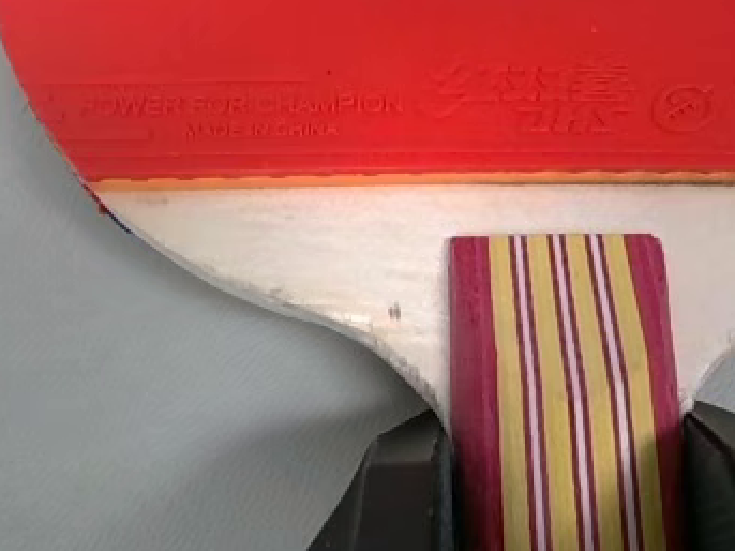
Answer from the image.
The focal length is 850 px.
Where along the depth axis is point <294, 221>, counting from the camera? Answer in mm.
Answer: Seen from the camera, point <294, 221> lies at a depth of 101 mm.
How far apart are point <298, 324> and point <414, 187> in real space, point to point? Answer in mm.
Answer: A straight line from point <298, 324> to point <414, 187> would be 28 mm long.
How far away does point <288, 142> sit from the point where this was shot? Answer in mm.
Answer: Point <288, 142> is at a depth of 105 mm.
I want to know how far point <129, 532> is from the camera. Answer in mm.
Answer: Seen from the camera, point <129, 532> lies at a depth of 105 mm.
